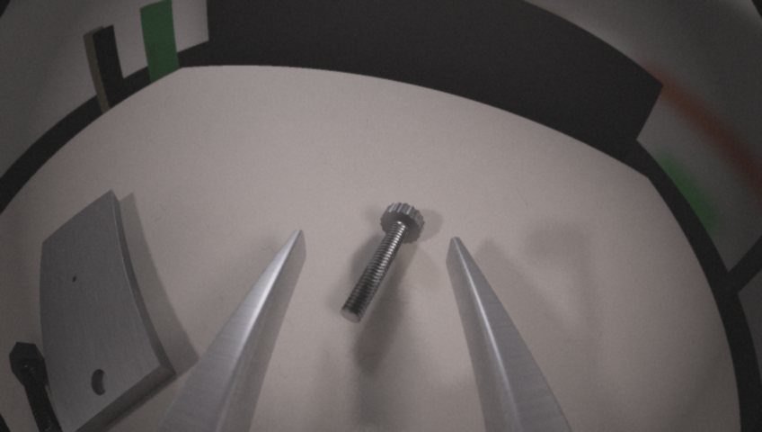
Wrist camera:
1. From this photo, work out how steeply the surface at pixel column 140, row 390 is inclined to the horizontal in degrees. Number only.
90
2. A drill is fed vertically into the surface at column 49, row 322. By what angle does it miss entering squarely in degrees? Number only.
0
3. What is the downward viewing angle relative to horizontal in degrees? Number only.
46
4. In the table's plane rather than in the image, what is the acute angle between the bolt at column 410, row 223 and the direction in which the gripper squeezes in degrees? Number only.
67
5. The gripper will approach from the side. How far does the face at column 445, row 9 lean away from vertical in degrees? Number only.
0
